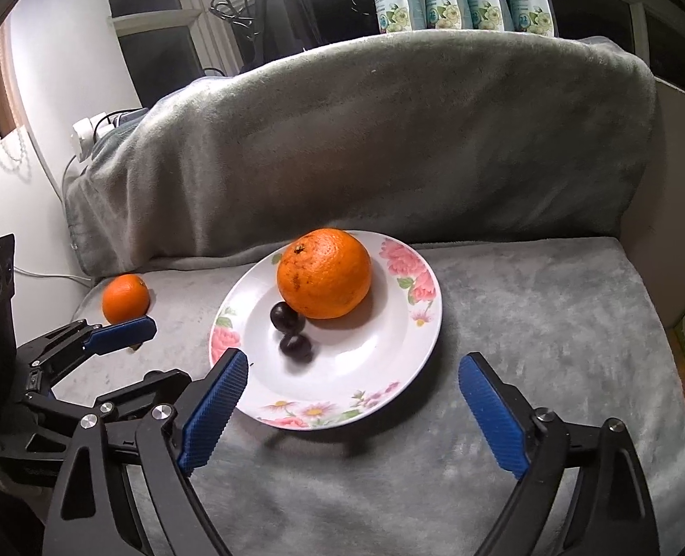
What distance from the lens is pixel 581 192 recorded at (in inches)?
7.31

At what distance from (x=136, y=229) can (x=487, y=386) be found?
1.332ft

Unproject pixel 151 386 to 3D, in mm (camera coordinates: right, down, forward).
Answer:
(-90, 51, 106)

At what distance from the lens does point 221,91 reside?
197 mm

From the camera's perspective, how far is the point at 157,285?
1.132ft

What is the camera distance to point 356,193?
0.252 metres

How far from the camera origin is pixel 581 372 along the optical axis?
13.6 centimetres

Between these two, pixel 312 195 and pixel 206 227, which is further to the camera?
pixel 206 227

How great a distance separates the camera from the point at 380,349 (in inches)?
7.63

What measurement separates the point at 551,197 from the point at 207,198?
0.338 meters

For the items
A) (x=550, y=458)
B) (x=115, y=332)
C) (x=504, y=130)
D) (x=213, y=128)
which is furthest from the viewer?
(x=213, y=128)

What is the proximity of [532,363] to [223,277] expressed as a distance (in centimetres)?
31.5

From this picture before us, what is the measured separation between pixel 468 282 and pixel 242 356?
0.608ft

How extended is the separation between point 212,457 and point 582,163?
1.250 ft

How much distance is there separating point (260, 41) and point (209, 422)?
1.163 meters

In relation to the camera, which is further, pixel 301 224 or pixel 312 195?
pixel 301 224

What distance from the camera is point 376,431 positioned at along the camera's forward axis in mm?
159

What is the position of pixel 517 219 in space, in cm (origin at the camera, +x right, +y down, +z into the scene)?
(16.2, -5.4, 22.7)

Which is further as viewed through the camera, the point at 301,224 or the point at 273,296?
the point at 301,224

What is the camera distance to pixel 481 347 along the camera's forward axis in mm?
178

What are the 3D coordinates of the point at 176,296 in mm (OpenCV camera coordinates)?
(-207, 23, 316)

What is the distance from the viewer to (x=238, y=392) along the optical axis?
101 millimetres

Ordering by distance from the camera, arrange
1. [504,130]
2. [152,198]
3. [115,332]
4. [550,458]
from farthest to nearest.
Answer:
[152,198]
[504,130]
[115,332]
[550,458]
